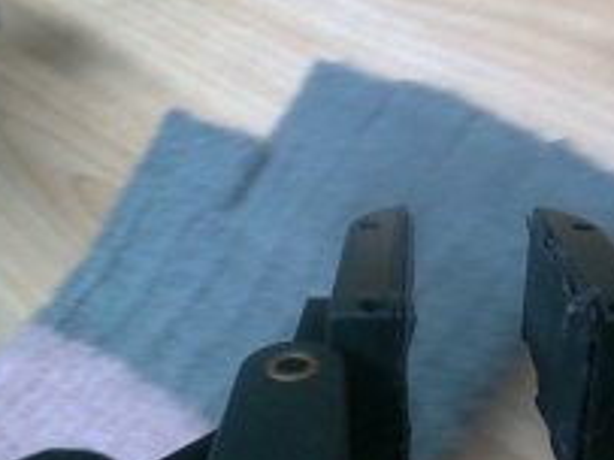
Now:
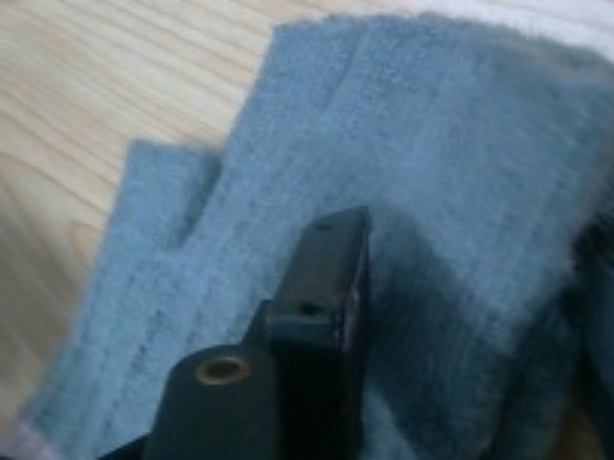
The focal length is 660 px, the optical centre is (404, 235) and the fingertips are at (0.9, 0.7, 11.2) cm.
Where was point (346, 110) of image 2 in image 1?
[382, 136]
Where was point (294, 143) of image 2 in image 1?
[339, 152]
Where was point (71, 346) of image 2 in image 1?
[95, 271]
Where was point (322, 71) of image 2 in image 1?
[360, 105]
